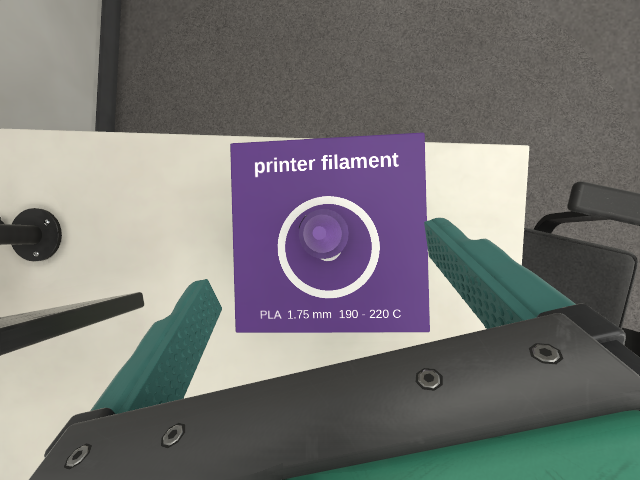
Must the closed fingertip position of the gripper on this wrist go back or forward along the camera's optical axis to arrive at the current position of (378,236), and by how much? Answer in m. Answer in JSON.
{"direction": "forward", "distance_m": 0.164}

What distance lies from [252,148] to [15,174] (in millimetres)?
561

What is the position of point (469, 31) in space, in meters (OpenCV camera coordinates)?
(0.615, -0.858, 1.231)

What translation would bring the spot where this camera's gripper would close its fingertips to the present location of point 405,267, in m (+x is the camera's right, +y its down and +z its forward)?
(0.091, 0.015, 0.162)

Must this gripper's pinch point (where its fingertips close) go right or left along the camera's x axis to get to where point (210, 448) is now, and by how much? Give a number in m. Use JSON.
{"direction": "left", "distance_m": 0.019}

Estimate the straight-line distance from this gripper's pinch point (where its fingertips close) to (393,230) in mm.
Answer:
182

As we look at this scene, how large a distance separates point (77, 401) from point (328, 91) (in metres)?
1.280

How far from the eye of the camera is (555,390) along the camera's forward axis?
47 mm

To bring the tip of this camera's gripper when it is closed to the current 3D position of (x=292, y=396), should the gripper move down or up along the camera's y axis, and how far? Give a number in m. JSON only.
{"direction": "down", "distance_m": 0.017}

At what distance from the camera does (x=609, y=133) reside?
1188 mm

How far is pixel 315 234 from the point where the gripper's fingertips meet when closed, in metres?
0.070

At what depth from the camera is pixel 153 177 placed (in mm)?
547

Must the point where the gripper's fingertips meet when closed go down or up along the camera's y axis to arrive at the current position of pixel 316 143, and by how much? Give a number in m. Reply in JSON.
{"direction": "up", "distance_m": 0.118}

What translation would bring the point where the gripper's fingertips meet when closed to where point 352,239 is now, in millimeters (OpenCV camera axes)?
(36, -14, 166)

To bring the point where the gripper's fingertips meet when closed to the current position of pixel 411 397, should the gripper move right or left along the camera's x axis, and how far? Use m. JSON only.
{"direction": "right", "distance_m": 0.017}

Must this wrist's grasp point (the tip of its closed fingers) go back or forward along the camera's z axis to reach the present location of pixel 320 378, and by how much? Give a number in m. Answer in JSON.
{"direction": "back", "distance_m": 0.091}

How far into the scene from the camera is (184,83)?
4.368 feet

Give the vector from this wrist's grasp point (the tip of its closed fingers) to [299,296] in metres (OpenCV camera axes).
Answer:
(-0.021, 0.047, 0.171)

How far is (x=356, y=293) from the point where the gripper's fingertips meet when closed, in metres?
0.176

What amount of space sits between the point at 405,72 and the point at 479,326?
1.136 m
